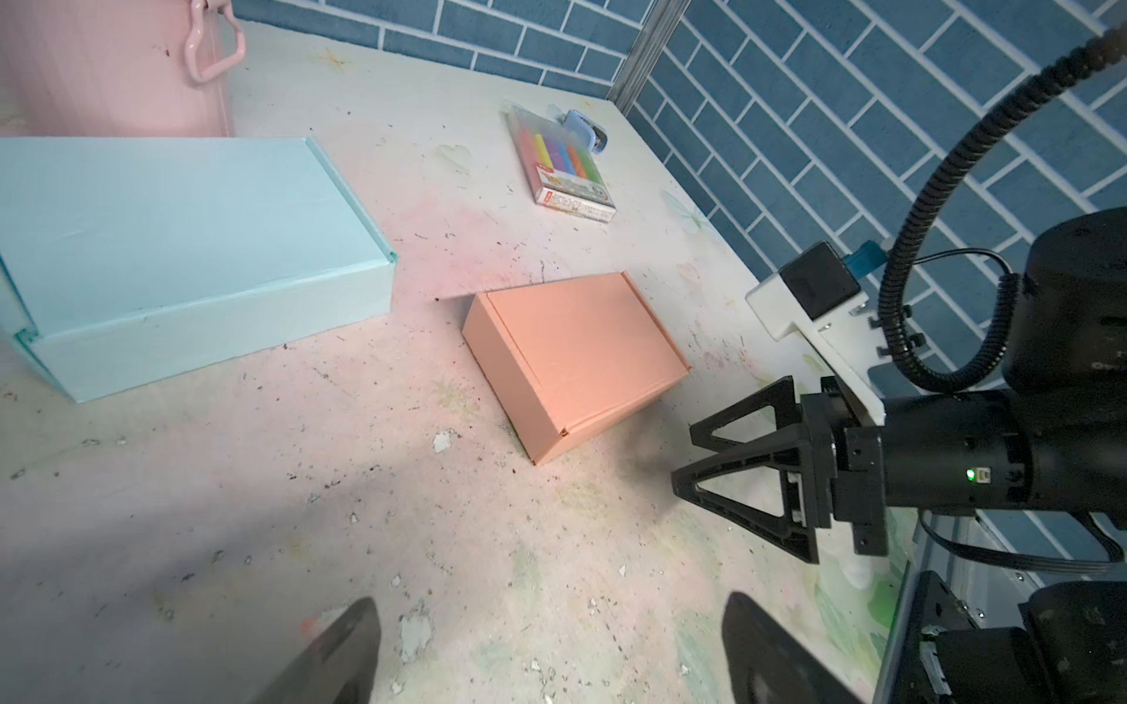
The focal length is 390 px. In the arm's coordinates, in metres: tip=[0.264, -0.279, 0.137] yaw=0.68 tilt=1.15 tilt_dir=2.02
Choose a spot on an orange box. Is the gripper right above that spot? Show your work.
Orange box: at (573, 348)
Spot straight below the gripper: (420, 654)
Gap right in the picture: about 0.062 m
Gap up in the picture: about 0.164 m
Picture right, in the arm's axes = (cos(yaw), sin(yaw)) = (cos(0.68), sin(0.68)) = (0.778, 0.629)
Picture up, in the arm's axes = (-sin(yaw), cos(yaw)) = (-0.629, 0.778)
Move = gap right * picture right + gap up * picture up = 0.062 * (0.778, 0.629) + 0.164 * (-0.629, 0.778) = (-0.055, 0.167) m
Target = tip + move = (0.264, -0.279) + (-0.055, 0.167) = (0.209, -0.112) m
Length of the move = sqrt((-0.055)^2 + 0.167^2) = 0.176 m
Lined up (within 0.02 m)? 0.176 >= 0.02, so no
